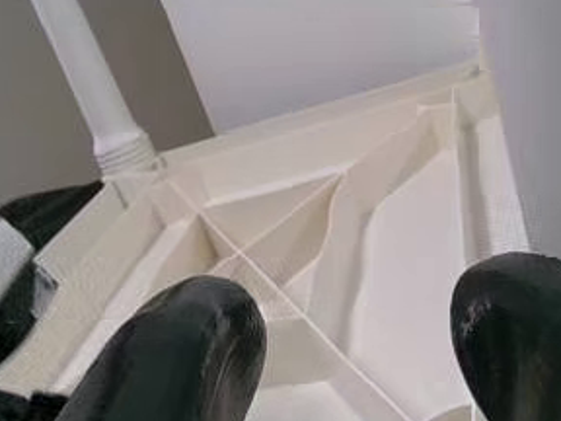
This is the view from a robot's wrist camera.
**Tell me how far into the scene the spot at pixel <4, 277> sits, measured from the camera. In millimetres, please. Roughly is fine.**
Roughly 225 mm from the viewpoint.

**Please tell me whether the spot at pixel <456, 106> or the spot at pixel <267, 135> is farther from the camera.**
The spot at pixel <267, 135> is the farther one.

**Given 1300 mm, is the spot at pixel <195, 180> nearer the camera than that? Reply YES or NO.**
YES

**what depth is the spot at pixel <143, 266> at
In millimetres, please. Roughly is fine.**
Roughly 474 mm from the viewpoint.

